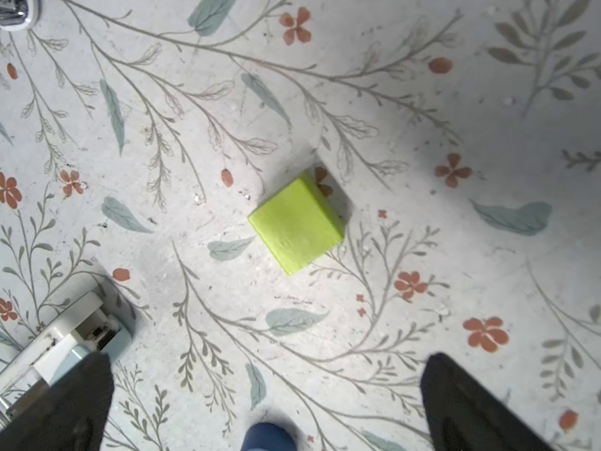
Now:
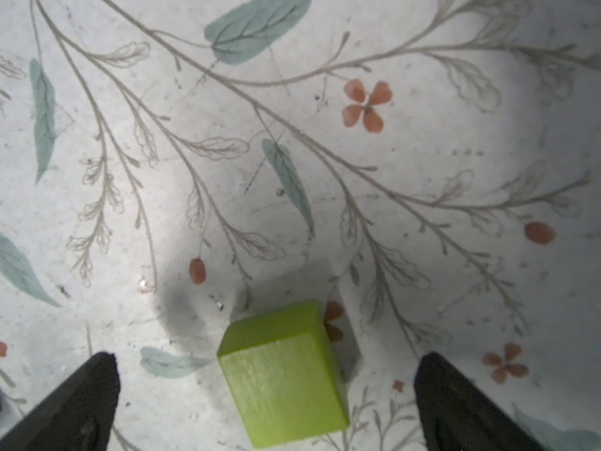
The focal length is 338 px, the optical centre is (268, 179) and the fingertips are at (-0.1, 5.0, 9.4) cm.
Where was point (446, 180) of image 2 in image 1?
[364, 54]
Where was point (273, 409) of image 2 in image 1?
[291, 242]
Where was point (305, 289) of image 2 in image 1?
[297, 164]
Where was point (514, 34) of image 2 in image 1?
out of view
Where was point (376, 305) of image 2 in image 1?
[347, 159]
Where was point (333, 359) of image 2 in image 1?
[329, 206]
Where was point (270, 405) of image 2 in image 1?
[288, 240]
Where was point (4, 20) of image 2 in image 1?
[80, 63]
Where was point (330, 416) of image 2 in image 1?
[329, 236]
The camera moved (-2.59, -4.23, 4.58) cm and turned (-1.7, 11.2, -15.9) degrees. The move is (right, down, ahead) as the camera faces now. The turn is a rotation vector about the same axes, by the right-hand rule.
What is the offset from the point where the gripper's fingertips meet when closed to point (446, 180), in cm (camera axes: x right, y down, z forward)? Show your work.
Match in image 1: (364, 54)
Lens distortion: small
With the camera's turn undone = (364, 54) rotated by (1.7, -11.2, 15.9) degrees = (327, 70)
Shift in x = 327 − 446 = -119 px
Pixels from centre = 327 − 268 = 59 px
Depth = (focal length × move right − pixels from centre × move ahead) / shift = (338 × (-2.59) − 59 × 4.58) / (-119) = (-875.42 − 270.22) / (-119) = -1145.64 / (-119) = 9.6 cm
Right of the camera = (x − centre x) × depth / focal length = (446 − 268) × 9.6 / 338 = 5.1 cm
Down from the camera = (y − centre y) × depth / focal length = (180 − 179) × 9.6 / 338 = 0.0 cm
From the fingertips = (right, down, depth) − fingertips = (5.1, 0.0, 9.6) − (-0.1, 5.0, 9.4) = (5.2, -5.0, 0.2) cm
Is that point where the fingertips would close? no
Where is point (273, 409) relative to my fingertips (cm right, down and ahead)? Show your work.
Match in image 1: (291, 242)
Lens distortion: small
With the camera's turn undone = (291, 242) rotated by (1.7, -11.2, 15.9) degrees = (209, 227)
Shift in y = 227 − 409 = -182 px
Pixels from centre = 227 − 179 = 48 px
Depth = (focal length × move down − pixels from centre × move ahead) / shift = (338 × (-4.23) − 48 × 4.58) / (-182) = (-1429.74 − 219.84) / (-182) = -1649.58 / (-182) = 9.1 cm
Right of the camera ≈ 0.1 cm
Down from the camera ≈ 5.8 cm
From the fingertips = (right, down, depth) − fingertips = (0.1, 5.8, 9.1) − (-0.1, 5.0, 9.4) = (0.2, 0.8, -0.3) cm
Is that point where the fingertips would close? yes
